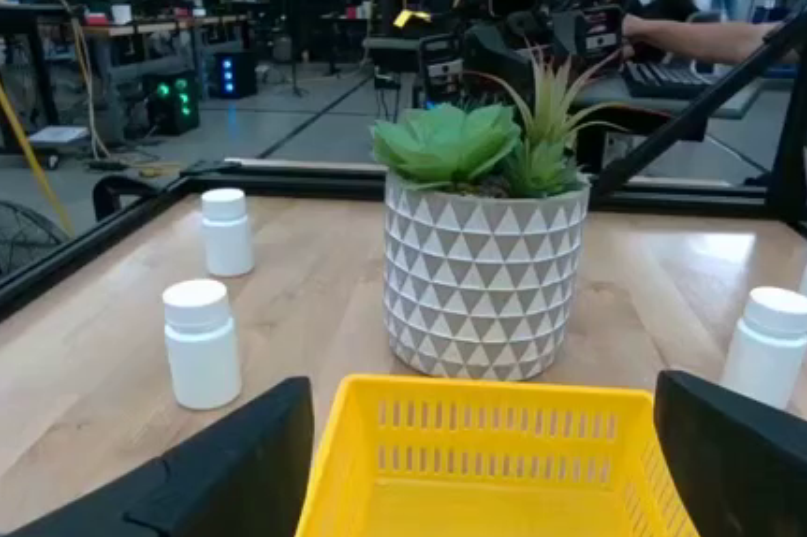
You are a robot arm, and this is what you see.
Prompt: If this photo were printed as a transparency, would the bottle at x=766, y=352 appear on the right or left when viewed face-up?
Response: right

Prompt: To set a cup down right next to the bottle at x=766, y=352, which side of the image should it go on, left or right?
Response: right

